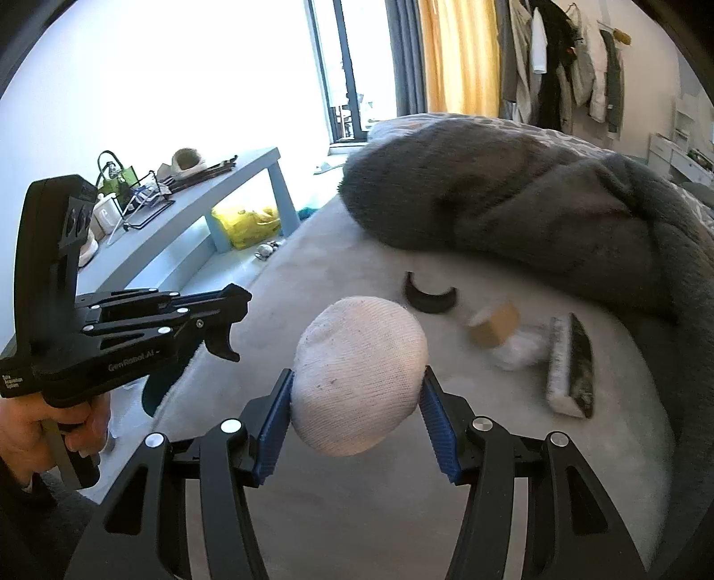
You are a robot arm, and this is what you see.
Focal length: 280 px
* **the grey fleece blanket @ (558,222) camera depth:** 19 cm
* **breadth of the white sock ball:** 5 cm
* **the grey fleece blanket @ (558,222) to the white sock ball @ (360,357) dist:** 22 cm
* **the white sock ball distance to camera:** 10 cm
